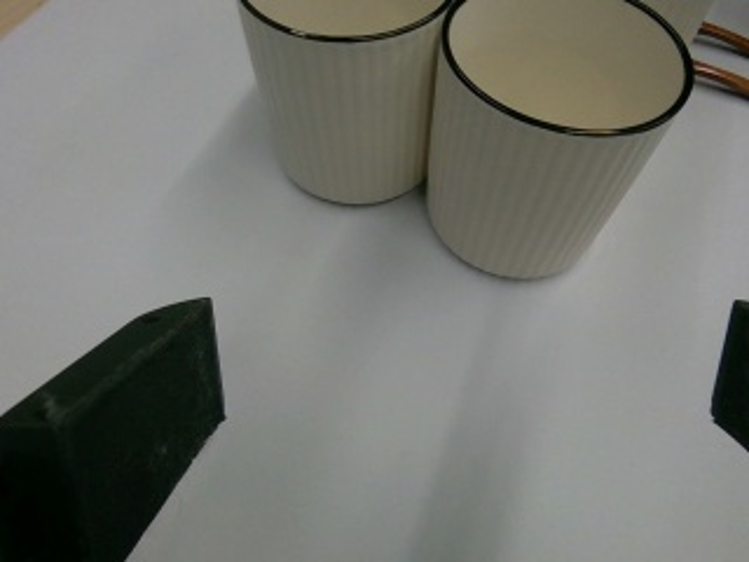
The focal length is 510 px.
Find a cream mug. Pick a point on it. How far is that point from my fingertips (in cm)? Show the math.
Where the fingertips would meet: pixel (464, 314), depth ≈ 11.4 cm
Cream mug: pixel (565, 83), depth ≈ 23.0 cm
Forward = object depth − fingertip depth = 23.0 − 11.4 = 11.6 cm
Right of the fingertips ≈ 5.6 cm
Down from the fingertips ≈ -9.7 cm
Distance = √(forward² + right² + down²) = √(11.6² + 5.6² + (-9.7)²) = 16.1 cm
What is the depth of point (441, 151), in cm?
20.1
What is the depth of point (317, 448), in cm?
19.6
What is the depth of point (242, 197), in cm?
25.4
